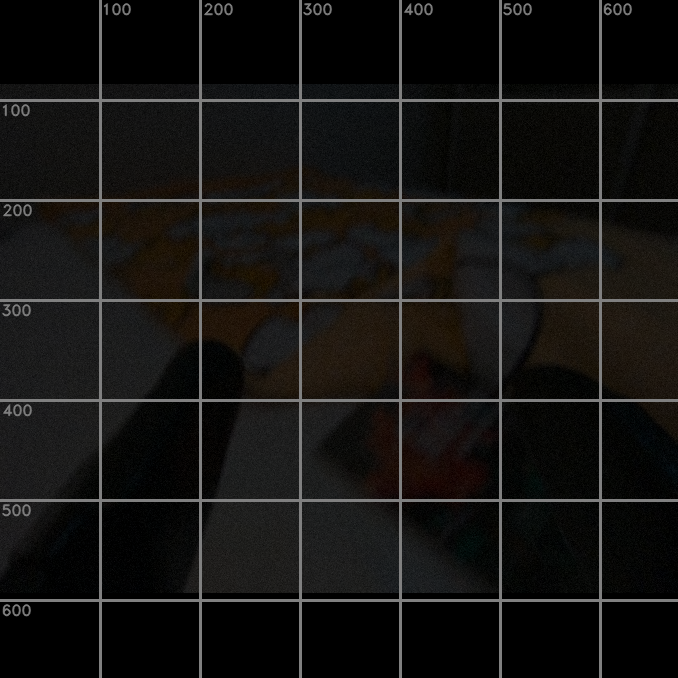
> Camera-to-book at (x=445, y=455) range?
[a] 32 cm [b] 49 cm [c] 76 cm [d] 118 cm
[a] 32 cm
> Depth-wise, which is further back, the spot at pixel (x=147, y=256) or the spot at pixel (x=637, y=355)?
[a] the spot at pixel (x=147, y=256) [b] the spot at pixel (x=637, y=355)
[a] the spot at pixel (x=147, y=256)
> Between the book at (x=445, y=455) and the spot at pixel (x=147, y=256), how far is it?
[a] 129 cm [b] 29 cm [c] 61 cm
[c] 61 cm
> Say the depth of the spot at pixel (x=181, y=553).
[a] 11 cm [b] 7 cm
[b] 7 cm
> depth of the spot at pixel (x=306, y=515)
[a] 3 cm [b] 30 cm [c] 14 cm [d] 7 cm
[b] 30 cm
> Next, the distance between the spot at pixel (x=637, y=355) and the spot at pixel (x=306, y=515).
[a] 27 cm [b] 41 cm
[a] 27 cm
